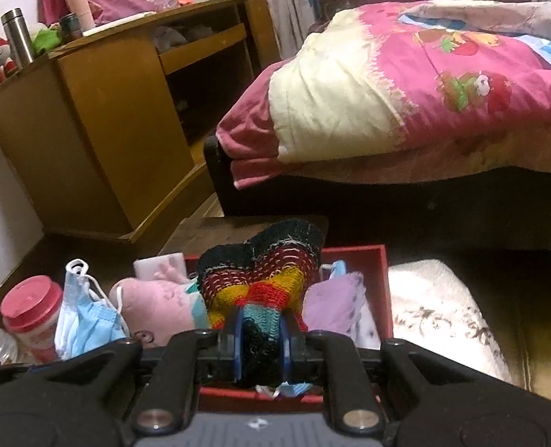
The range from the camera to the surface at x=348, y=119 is 45.0 centimetres.
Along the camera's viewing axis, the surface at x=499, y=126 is 38.7 centimetres out.
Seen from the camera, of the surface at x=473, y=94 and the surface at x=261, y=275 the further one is the surface at x=473, y=94.
